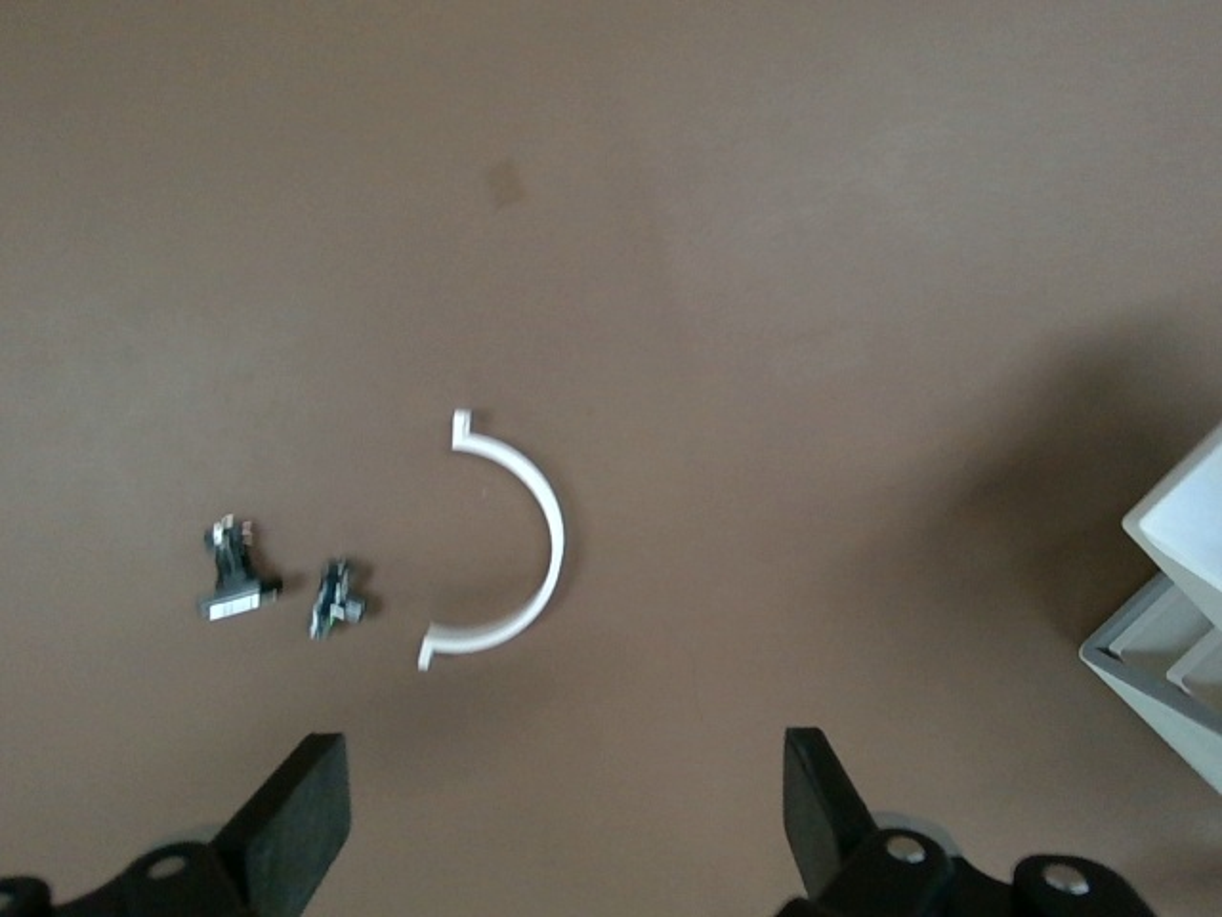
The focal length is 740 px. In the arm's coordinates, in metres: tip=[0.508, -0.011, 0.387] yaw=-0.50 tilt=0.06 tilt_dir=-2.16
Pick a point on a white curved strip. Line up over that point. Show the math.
White curved strip: pixel (443, 639)
Where the gripper would land: (606, 473)
Error right in the image ≈ -0.125 m
Error up in the image ≈ -0.123 m
Image right, in the arm's axes = (cos(yaw), sin(yaw)) = (cos(-0.50), sin(-0.50)) = (0.878, -0.479)
Image up, in the arm's axes = (-sin(yaw), cos(yaw)) = (0.479, 0.878)
Move = error right · image right + error up · image up = -0.125 · (0.878, -0.479) + (-0.123) · (0.479, 0.878) = (-0.169, -0.048) m
Target = tip + move = (0.508, -0.011) + (-0.169, -0.048) = (0.339, -0.059) m
Length of the move = √((-0.169)² + (-0.048)²) = 0.176 m
Lined up to begin with (within 0.02 m)? 0.176 ≥ 0.02, so no
